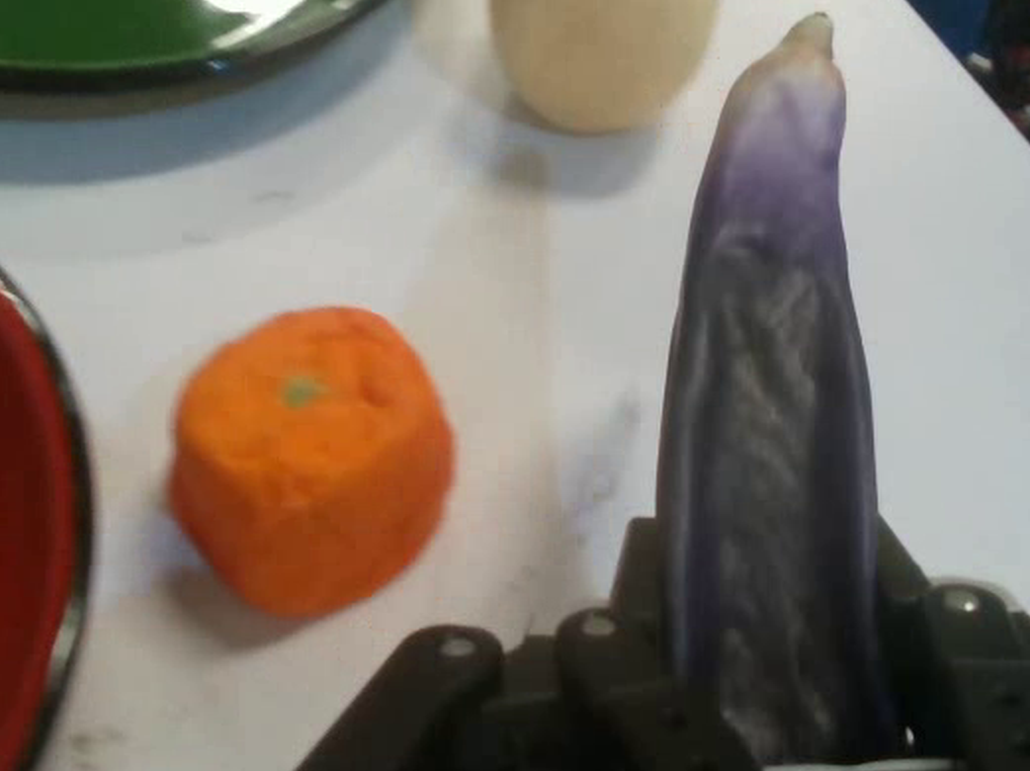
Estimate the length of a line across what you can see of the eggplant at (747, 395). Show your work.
Physical size ≈ 2.9 cm
Opposite edges: (665, 403), (868, 384)
Size in pixels = √((868 - 665)² + (403 - 384)²) = 204 px
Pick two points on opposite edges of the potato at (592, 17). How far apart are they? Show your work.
Physical size ≈ 6.4 cm
Opposite edges: (489, 17), (716, 17)
Size in pixels = 716 - 489 = 227 px
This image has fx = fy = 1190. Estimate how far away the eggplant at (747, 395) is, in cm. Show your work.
Distance from the camera = focal length · physical size / size in pixels = 1190 · 2.9 / 204 = 16.9 cm
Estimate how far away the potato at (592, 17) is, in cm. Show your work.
Distance from the camera = focal length · physical size / size in pixels = 1190 · 6.4 / 227 = 33.6 cm
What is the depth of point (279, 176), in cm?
34.6
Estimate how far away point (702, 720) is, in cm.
11.0
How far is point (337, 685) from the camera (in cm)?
26.6
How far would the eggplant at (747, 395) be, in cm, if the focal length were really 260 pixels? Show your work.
Distance from the camera = focal length · physical size / size in pixels = 260 · 2.9 / 204 = 3.7 cm
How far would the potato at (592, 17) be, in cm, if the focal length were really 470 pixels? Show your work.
Distance from the camera = focal length · physical size / size in pixels = 470 · 6.4 / 227 = 13.3 cm
